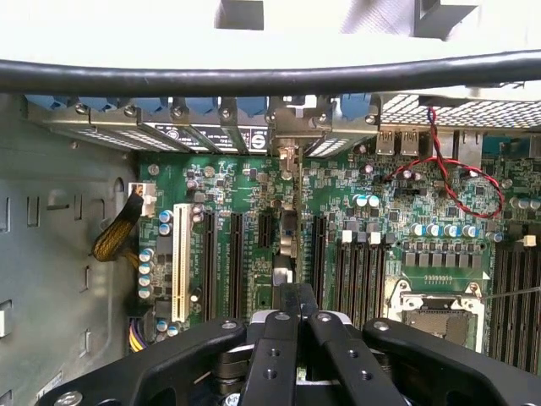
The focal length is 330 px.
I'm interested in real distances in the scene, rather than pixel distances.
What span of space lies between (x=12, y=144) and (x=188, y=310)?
0.536 ft

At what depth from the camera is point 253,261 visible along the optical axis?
0.25 m

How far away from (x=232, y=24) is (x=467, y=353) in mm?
254

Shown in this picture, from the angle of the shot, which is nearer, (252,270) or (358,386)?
(358,386)

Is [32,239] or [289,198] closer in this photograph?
[32,239]

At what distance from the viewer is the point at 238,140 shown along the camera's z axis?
0.614 feet

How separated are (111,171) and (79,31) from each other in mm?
138

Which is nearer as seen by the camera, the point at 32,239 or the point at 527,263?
the point at 32,239

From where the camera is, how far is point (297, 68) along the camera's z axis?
0.320ft

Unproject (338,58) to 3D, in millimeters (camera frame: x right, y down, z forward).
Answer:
(20, -44, 98)

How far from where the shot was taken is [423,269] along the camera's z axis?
25.5cm

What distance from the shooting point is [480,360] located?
0.277 feet

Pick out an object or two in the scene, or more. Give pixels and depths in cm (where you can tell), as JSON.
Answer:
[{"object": "CPU socket", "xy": [436, 308], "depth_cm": 25.6}, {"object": "gpu", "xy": [292, 224]}]

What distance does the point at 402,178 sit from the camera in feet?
0.82

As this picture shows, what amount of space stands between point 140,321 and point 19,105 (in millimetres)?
156

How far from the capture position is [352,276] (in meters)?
0.25

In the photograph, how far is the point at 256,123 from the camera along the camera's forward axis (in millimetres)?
143

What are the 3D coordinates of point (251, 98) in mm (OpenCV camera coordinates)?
(-7, -41, 127)
